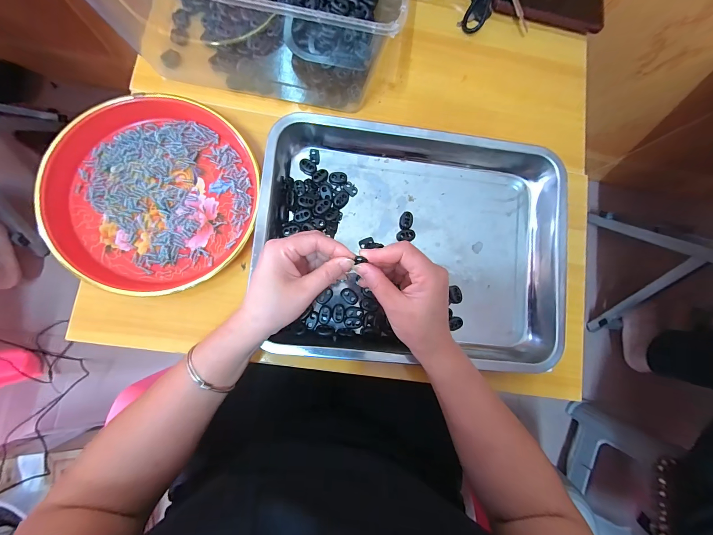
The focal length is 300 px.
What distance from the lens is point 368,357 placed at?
35.0cm

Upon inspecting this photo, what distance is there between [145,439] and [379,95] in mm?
456

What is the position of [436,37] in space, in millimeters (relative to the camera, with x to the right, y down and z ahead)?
(118, -338, 447)

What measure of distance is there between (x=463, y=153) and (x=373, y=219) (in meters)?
0.141

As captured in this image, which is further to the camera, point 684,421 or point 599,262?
point 599,262

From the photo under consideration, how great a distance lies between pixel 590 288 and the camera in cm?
104.4

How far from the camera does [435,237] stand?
0.384 meters

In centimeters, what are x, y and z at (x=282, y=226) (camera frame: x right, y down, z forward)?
(-8.5, -4.7, 35.0)

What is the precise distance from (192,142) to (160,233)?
11.5cm

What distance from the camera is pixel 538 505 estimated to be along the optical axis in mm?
286

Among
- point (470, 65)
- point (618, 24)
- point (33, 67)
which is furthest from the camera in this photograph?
point (33, 67)

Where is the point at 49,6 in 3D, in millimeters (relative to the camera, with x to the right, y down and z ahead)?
(-809, -689, 801)

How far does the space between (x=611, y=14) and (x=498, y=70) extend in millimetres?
301

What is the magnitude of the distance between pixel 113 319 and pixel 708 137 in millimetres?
1533

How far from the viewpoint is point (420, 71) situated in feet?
1.406

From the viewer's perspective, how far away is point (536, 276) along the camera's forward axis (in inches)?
14.94

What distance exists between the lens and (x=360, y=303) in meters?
0.359

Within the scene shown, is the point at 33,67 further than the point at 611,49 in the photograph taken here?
Yes

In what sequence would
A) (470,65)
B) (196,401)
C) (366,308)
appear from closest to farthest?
1. (196,401)
2. (366,308)
3. (470,65)

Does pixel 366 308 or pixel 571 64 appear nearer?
pixel 366 308

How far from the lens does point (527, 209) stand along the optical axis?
398 mm

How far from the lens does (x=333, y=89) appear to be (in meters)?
0.379

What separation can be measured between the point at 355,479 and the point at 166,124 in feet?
1.509
